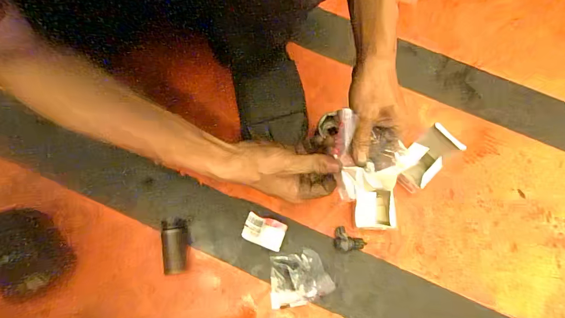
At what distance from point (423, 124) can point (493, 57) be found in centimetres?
21.9

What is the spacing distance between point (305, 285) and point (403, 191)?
216 millimetres

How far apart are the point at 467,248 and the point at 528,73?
0.373m

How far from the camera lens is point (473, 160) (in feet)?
1.838

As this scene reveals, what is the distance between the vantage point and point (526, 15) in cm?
68.0

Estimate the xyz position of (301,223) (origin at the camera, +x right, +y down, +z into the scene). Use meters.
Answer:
(0.030, 0.102, 0.519)

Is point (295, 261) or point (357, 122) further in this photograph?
point (295, 261)

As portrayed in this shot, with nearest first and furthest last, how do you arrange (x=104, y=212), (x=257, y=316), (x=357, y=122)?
(x=357, y=122)
(x=257, y=316)
(x=104, y=212)

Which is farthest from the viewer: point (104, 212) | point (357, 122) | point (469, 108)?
point (469, 108)

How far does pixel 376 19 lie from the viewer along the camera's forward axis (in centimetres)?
36.1

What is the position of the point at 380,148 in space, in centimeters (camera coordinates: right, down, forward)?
(11.2, -1.2, 38.0)

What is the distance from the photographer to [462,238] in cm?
51.7

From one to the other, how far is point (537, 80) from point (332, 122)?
428mm

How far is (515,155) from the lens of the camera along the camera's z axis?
562 millimetres

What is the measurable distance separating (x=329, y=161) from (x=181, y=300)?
30.7 centimetres

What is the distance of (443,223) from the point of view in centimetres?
52.3

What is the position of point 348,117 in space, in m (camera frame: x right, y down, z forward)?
(0.070, -0.045, 0.352)

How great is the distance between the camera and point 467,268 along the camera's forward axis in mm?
500

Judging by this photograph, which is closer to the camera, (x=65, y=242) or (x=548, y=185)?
(x=65, y=242)

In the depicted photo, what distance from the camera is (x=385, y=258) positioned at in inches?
19.85

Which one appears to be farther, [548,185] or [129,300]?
[548,185]

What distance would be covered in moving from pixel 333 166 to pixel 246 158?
97mm

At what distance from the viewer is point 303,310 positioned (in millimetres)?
478
